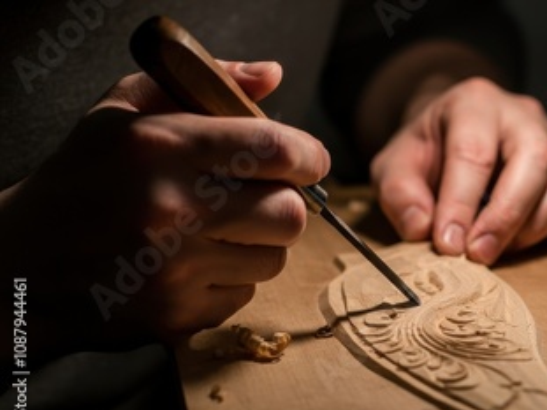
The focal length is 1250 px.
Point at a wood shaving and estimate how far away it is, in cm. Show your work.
Location: (259, 345)
Edges: (236, 340), (284, 349)
Apparent span = sqrt((284 - 236)**2 + (349 - 340)**2) = 49 px
True span ~ 2.2 cm
Distance = focal length * true span / apparent span = 1250 * 2.2 / 49 = 56.1 cm
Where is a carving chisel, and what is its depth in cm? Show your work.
Location: (226, 101)
Edges: (141, 23), (419, 301)
Apparent span = sqrt((419 - 141)**2 + (301 - 23)**2) = 393 px
True span ~ 16.9 cm
Distance = focal length * true span / apparent span = 1250 * 16.9 / 393 = 53.8 cm
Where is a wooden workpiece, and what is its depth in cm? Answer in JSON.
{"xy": [458, 345], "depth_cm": 56.4}
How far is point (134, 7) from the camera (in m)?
0.770
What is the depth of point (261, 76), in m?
0.595
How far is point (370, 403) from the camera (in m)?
0.526
